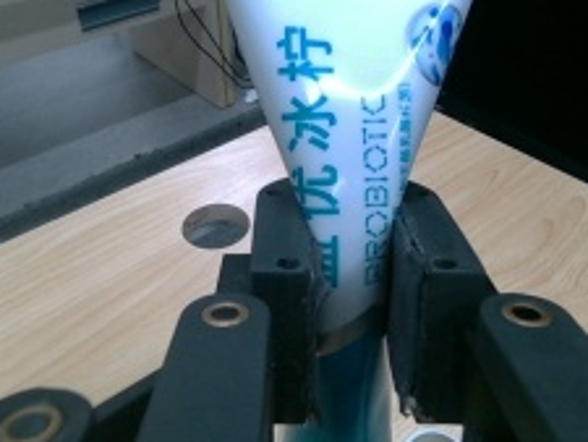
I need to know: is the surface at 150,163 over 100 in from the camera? No
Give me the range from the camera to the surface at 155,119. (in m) Approximately 1.668 m.
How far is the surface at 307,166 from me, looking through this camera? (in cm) Around 8.6 cm.
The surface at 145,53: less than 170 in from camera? Yes
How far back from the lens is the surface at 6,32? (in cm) Close to 120.4 cm.
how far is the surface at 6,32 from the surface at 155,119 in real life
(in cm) Close to 52.2 cm.
